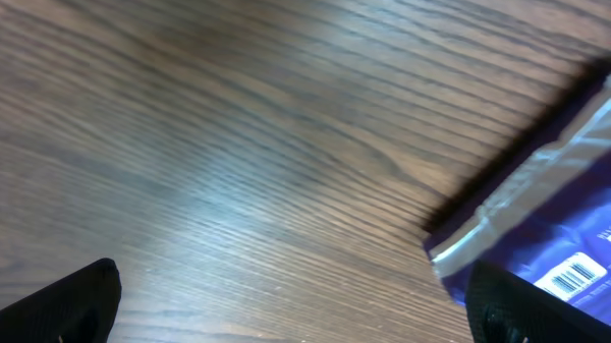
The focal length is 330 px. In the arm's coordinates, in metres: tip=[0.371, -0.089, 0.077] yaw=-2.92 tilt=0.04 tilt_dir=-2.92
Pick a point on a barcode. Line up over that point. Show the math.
Barcode: at (571, 277)
Spot straight below the gripper: (278, 153)
Offset right in the image ~ 0.124 m
Offset up in the image ~ -0.032 m
Image right, in the arm's axes = (cos(yaw), sin(yaw)) = (cos(-2.92), sin(-2.92)) = (-0.976, -0.220)
Image up, in the arm's axes = (-sin(yaw), cos(yaw)) = (0.220, -0.976)
Move = offset right * image right + offset up * image up = 0.124 * (-0.976, -0.220) + (-0.032) * (0.220, -0.976) = (-0.128, 0.004) m
Target = tip + move = (0.371, -0.089) + (-0.128, 0.004) = (0.243, -0.085) m
Length of the move = sqrt((-0.128)**2 + 0.004**2) = 0.128 m
Lined up already (within 0.02 m)? 0.128 >= 0.02, so no
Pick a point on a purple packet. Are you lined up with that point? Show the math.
Purple packet: at (531, 226)
Spot straight below the gripper: (278, 153)
Offset right in the image ~ 0.109 m
Offset up in the image ~ -0.015 m
Image right, in the arm's axes = (cos(yaw), sin(yaw)) = (cos(-2.92), sin(-2.92)) = (-0.976, -0.220)
Image up, in the arm's axes = (-sin(yaw), cos(yaw)) = (0.220, -0.976)
Move = offset right * image right + offset up * image up = 0.109 * (-0.976, -0.220) + (-0.015) * (0.220, -0.976) = (-0.110, -0.009) m
Target = tip + move = (0.371, -0.089) + (-0.110, -0.009) = (0.261, -0.098) m
Length of the move = sqrt((-0.110)**2 + (-0.009)**2) = 0.110 m
Lined up (within 0.02 m)? 0.110 >= 0.02, so no
